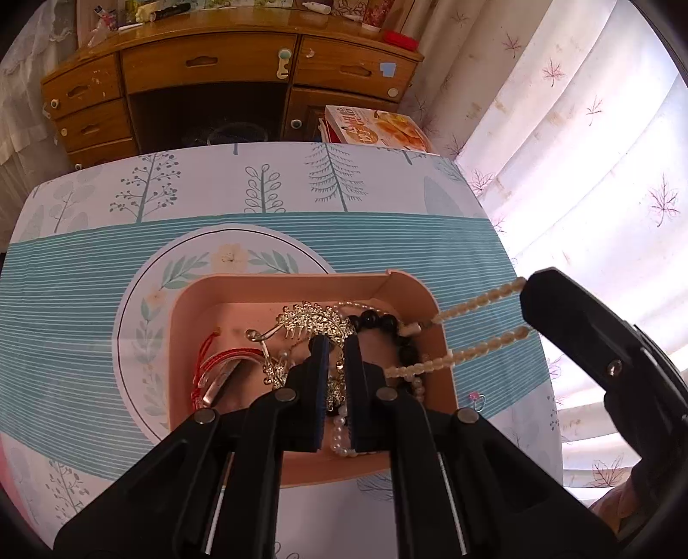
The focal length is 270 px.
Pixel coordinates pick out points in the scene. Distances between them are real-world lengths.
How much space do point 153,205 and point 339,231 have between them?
184 millimetres

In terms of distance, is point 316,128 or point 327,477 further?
point 316,128

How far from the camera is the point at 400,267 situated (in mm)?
238

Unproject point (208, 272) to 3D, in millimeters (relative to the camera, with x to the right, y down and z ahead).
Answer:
(-101, 2, 191)

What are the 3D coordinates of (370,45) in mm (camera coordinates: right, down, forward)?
(84, -570, 489)

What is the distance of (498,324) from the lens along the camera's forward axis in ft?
0.777

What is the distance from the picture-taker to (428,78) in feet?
1.956

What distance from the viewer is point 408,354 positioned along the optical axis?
0.184 metres

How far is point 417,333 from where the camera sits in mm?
186

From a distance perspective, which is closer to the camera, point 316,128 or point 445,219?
point 445,219

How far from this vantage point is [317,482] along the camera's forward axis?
107mm

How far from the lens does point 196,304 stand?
6.03 inches

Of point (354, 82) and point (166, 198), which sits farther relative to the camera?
point (354, 82)

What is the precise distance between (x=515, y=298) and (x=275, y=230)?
276mm

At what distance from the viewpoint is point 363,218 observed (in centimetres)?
25.4

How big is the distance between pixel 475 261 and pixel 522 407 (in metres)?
0.173

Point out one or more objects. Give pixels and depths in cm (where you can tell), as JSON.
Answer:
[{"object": "pink tray", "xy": [207, 301], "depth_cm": 16.1}, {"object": "cream bead strand", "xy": [477, 301]}, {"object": "curtain", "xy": [559, 142]}, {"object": "gold hair comb", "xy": [310, 320], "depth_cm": 17.6}]

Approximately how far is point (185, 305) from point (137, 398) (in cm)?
8.7
